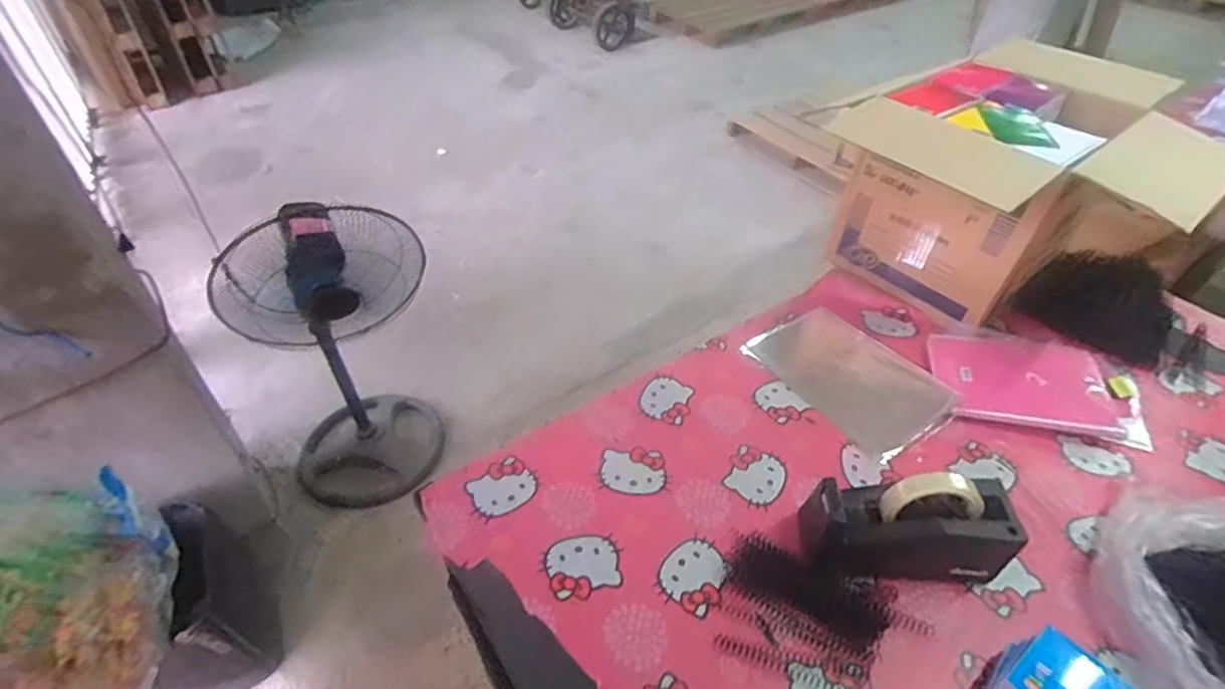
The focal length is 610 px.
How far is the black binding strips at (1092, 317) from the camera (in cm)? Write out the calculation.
Opposite edges: (1016, 290), (1164, 348)
Real size: about 25.1 cm
Size in pixels = sqrt((1164 - 1016)^2 + (348 - 290)^2) = 159 px
Distance from the camera = focal length * real size / size in pixels = 610 * 25.1 / 159 = 96.3 cm
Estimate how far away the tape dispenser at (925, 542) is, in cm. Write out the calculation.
Opposite edges: (798, 530), (1025, 530)
Real size: about 24.4 cm
Size in pixels = 1025 - 798 = 227 px
Distance from the camera = focal length * real size / size in pixels = 610 * 24.4 / 227 = 65.6 cm
